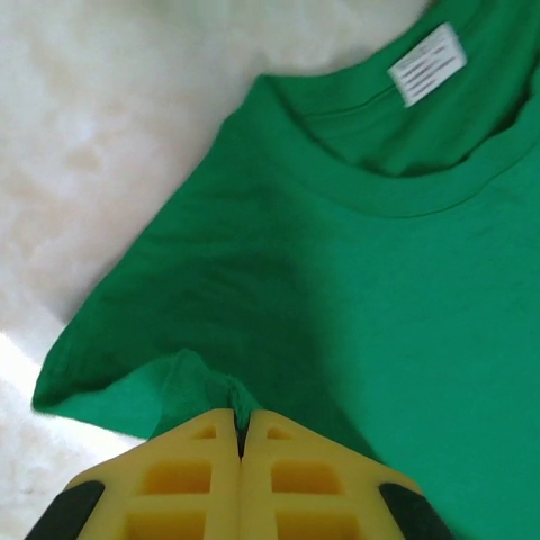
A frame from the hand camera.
1. Q: distance between the green cloth at 371,269 and the white label at 437,59?
0.103 meters
2. Please tell me how long the white label at 437,59 is.
0.033 meters
3. What width must the gripper clear to close on the white label at 437,59?
0.020 meters
4. Camera distance of the white label at 437,59?
0.203 meters
